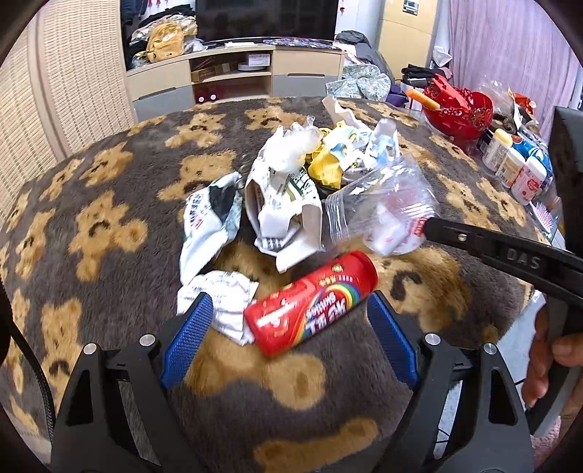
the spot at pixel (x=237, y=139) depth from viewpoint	28.9 cm
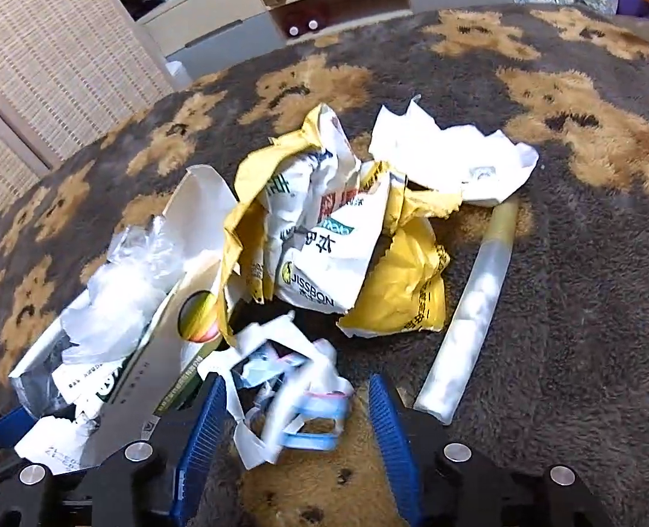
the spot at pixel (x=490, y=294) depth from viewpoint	12.6 cm
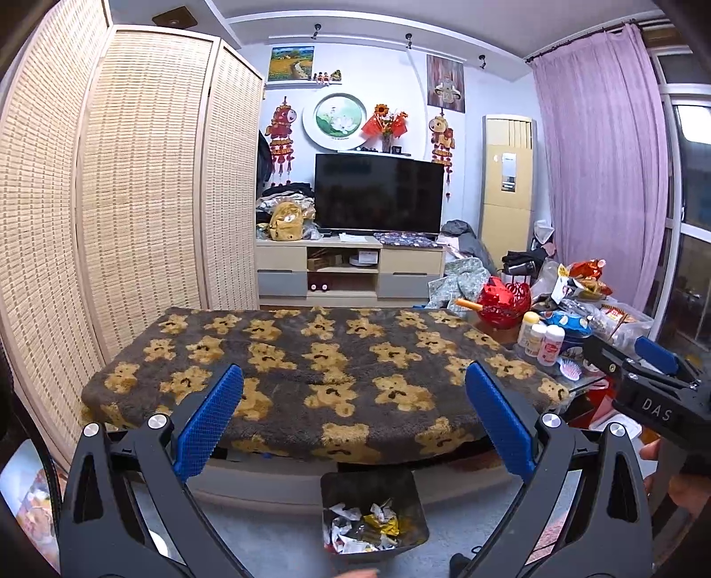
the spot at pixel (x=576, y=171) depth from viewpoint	150.3 cm
